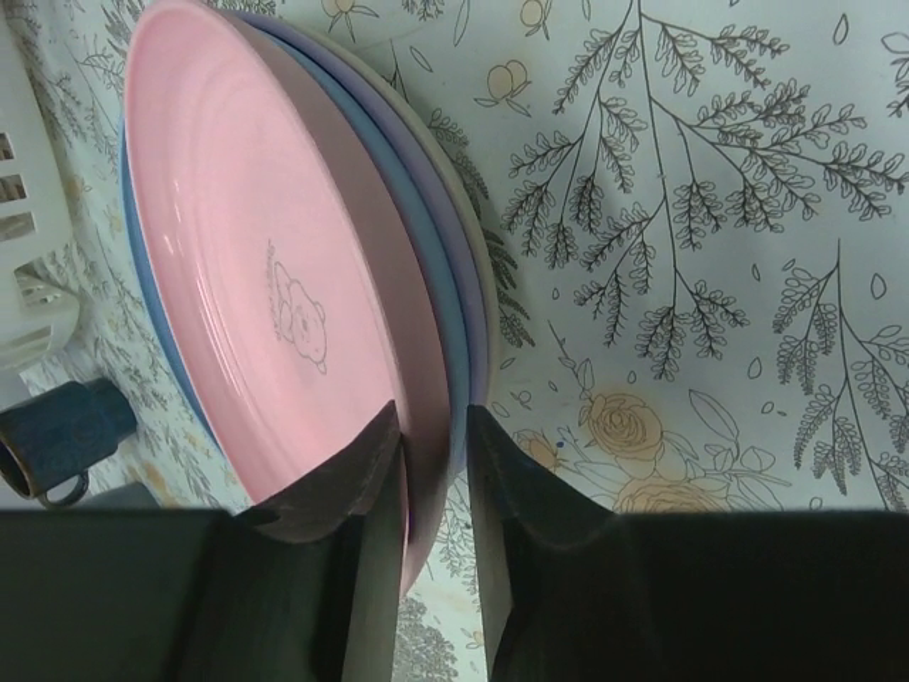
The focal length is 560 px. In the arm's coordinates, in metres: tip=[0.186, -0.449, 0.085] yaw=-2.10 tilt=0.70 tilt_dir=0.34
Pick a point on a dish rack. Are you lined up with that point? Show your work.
Dish rack: pixel (39, 313)
Going straight down, the gripper lands at: (480, 378)
Gap right in the picture ≈ -0.329 m
Gap up in the picture ≈ -0.056 m (measured parallel to the ground, though from here the point appears above the landing spot)
Picture right, in the arm's axes = (cos(yaw), sin(yaw)) = (cos(-2.10), sin(-2.10)) = (-0.505, -0.863)
Picture up, in the arm's axes = (-sin(yaw), cos(yaw)) = (0.863, -0.505)
Move = gap right · picture right + gap up · picture up = -0.329 · (-0.505, -0.863) + (-0.056) · (0.863, -0.505) = (0.118, 0.312) m
Target = tip + move = (0.186, -0.449) + (0.118, 0.312) = (0.304, -0.137) m
Distance to move = √(0.118² + 0.312²) = 0.334 m
Lined up (within 0.02 m)? 0.334 ≥ 0.02, so no
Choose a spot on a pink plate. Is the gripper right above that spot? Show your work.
Pink plate: pixel (289, 277)
Going straight down, the gripper lands at: (480, 378)
Gap right in the picture ≈ -0.089 m
Gap up in the picture ≈ 0.012 m
Picture right, in the arm's axes = (cos(yaw), sin(yaw)) = (cos(-2.10), sin(-2.10)) = (-0.505, -0.863)
Picture up, in the arm's axes = (-sin(yaw), cos(yaw)) = (0.863, -0.505)
Move = gap right · picture right + gap up · picture up = -0.089 · (-0.505, -0.863) + 0.012 · (0.863, -0.505) = (0.055, 0.071) m
Target = tip + move = (0.186, -0.449) + (0.055, 0.071) = (0.241, -0.378) m
Distance to move = √(0.055² + 0.071²) = 0.090 m
Lined up (within 0.02 m)? 0.090 ≥ 0.02, so no
